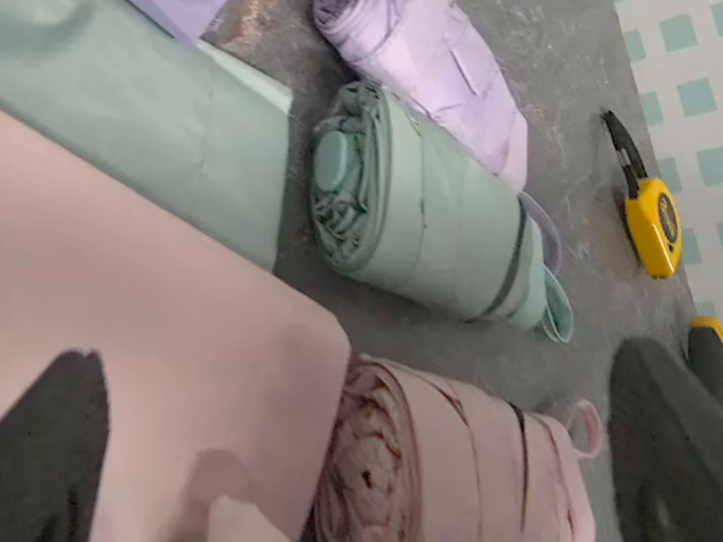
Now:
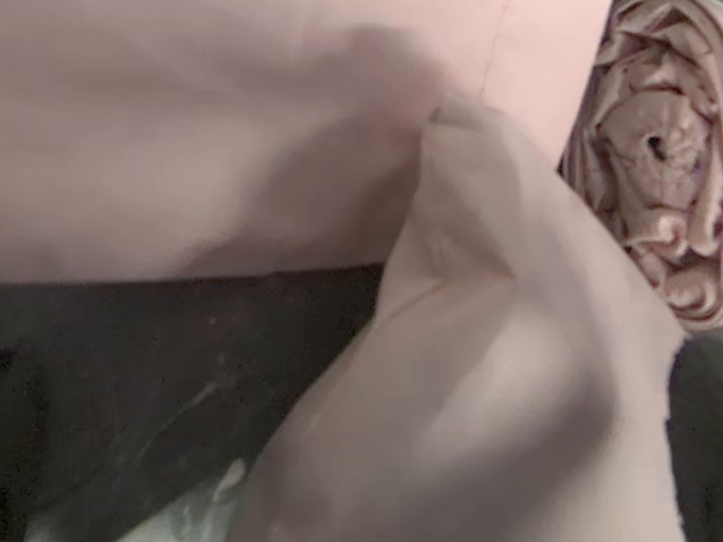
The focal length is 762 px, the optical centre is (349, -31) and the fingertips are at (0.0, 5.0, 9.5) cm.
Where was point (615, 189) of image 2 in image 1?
[346, 513]
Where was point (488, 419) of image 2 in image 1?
out of view
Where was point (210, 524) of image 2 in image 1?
out of view
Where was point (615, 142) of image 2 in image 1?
[344, 477]
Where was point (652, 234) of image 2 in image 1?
out of view
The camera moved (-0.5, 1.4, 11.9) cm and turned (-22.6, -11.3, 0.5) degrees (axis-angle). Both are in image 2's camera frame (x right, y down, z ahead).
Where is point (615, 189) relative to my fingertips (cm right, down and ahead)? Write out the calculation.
In image 1: (346, 513)
Lens distortion: small
With the camera's turn undone = (346, 513) rotated by (22.6, 11.3, -0.5) degrees = (491, 148)
Parallax in x = 491 - 615 = -124 px
Pixels from centre = 491 - 349 = 142 px
Depth = (focal length × move right - pixels from centre × move ahead) / parallax = (762 × (-0.5) - 142 × 11.9) / (-124) = (-381 - 1689.8) / (-124) = -2070.8 / (-124) = 16.7 cm
Right of the camera ≈ 5.8 cm
Down from the camera ≈ 4.5 cm
Offset = (right, down, depth) - fingertips = (5.8, 4.5, 16.7) - (0.0, 5.0, 9.5) = (5.8, -0.5, 7.2) cm
Is that point where the fingertips would close? no
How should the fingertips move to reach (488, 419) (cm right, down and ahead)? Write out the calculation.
In image 1: out of view, so can't triangulate
Estimated depth ≈ 11.0 cm
Right of the camera ≈ 2.0 cm
Down from the camera ≈ 6.1 cm
Offset = (right, down, depth) - fingertips = (2.0, 6.1, 11.0) - (0.0, 5.0, 9.5) = (2.0, 1.1, 1.5) cm
Is that point where the fingertips would close? maybe
